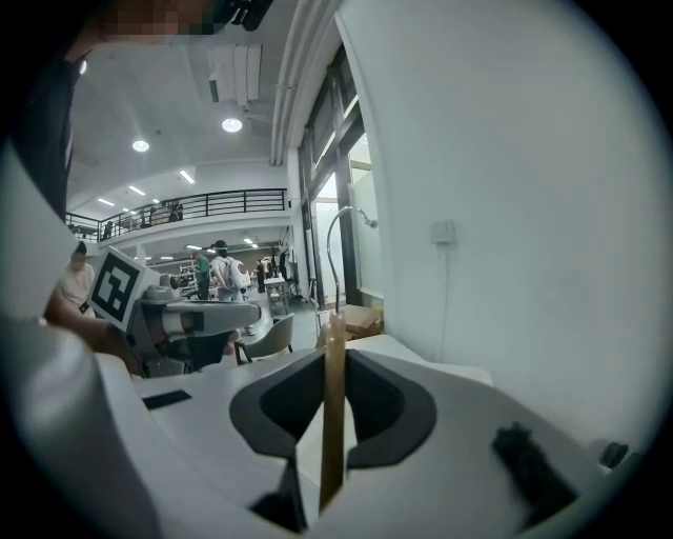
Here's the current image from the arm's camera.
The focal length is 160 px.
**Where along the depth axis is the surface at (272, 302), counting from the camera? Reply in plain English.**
The camera sees the surface at (272, 302) at a depth of 12.0 ft.

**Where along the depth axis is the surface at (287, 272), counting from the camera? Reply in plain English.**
The camera sees the surface at (287, 272) at a depth of 13.8 ft.

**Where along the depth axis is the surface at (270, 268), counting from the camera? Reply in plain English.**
The camera sees the surface at (270, 268) at a depth of 14.9 ft.

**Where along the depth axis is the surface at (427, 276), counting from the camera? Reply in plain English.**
The camera sees the surface at (427, 276) at a depth of 2.0 ft.

